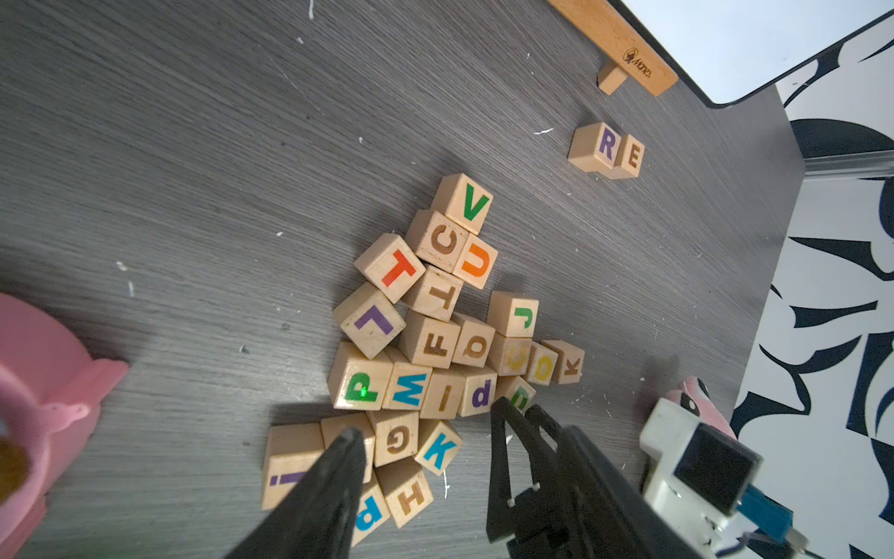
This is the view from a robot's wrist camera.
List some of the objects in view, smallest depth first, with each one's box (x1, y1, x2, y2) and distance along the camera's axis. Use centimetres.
- wooden letter block: [333, 282, 406, 359]; 18.2 cm
- wooden letter block: [327, 341, 393, 410]; 18.5 cm
- wooden letter block: [354, 233, 425, 303]; 18.5 cm
- wooden letter block: [406, 210, 469, 272]; 19.9 cm
- wooden letter block: [320, 413, 375, 483]; 20.0 cm
- wooden letter block: [431, 174, 493, 235]; 20.2 cm
- wooden letter block: [382, 347, 433, 410]; 20.4 cm
- wooden letter block: [403, 266, 463, 321]; 20.4 cm
- wooden letter block: [399, 309, 461, 368]; 20.6 cm
- wooden letter block: [376, 458, 433, 528]; 21.6 cm
- wooden letter block: [452, 234, 498, 289]; 21.7 cm
- wooden letter block: [414, 420, 463, 476]; 22.3 cm
- wooden letter block: [452, 312, 495, 367]; 22.7 cm
- wooden letter block: [487, 291, 539, 338]; 24.1 cm
- wooden letter block: [487, 333, 532, 376]; 24.4 cm
- wooden letter block: [524, 342, 558, 385]; 26.6 cm
- wooden letter block: [568, 123, 620, 172]; 27.2 cm
- wooden letter block: [540, 340, 585, 384]; 28.5 cm

